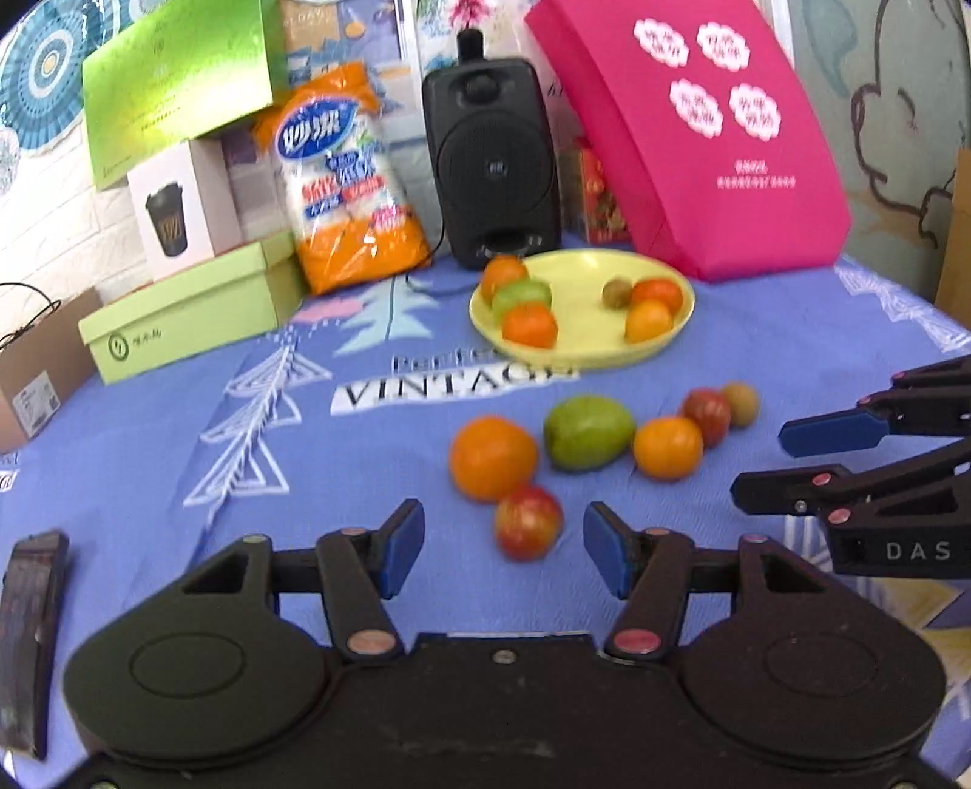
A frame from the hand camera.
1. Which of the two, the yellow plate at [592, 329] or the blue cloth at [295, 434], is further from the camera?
yellow plate
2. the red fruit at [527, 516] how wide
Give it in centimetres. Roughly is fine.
3
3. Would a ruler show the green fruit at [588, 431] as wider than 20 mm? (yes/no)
yes
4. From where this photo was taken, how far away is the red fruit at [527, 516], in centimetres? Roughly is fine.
18
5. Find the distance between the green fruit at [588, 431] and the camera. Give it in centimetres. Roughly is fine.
22
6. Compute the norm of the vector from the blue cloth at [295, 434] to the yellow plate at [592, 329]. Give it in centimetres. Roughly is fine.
23
